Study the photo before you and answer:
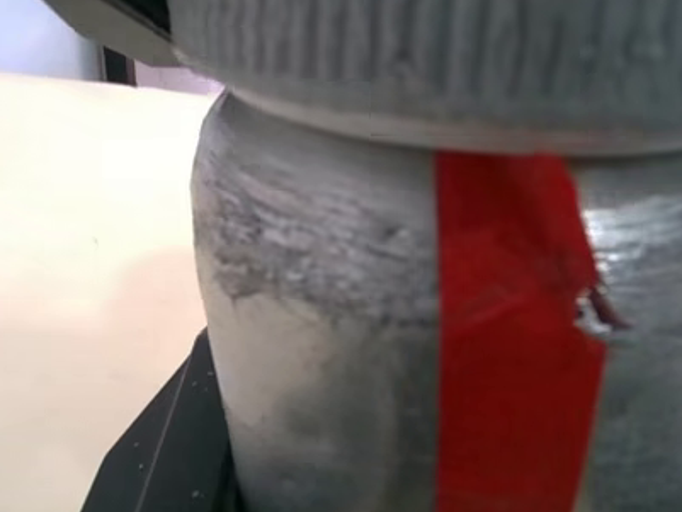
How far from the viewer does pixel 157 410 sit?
0.07 m

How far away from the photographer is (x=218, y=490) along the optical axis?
0.194 ft

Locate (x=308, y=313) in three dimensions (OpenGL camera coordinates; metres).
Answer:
(-0.003, -0.005, -0.054)

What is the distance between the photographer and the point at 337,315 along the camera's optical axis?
54mm

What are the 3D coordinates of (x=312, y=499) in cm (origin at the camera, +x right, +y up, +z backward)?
(-0.2, -2.1, -5.6)

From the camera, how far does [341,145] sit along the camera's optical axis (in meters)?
0.06

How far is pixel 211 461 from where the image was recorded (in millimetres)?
61

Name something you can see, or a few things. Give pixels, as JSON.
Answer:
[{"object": "jar", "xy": [482, 427]}]

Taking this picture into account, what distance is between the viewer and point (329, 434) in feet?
0.18

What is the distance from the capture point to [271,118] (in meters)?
0.06

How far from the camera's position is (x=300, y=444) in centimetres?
5.5
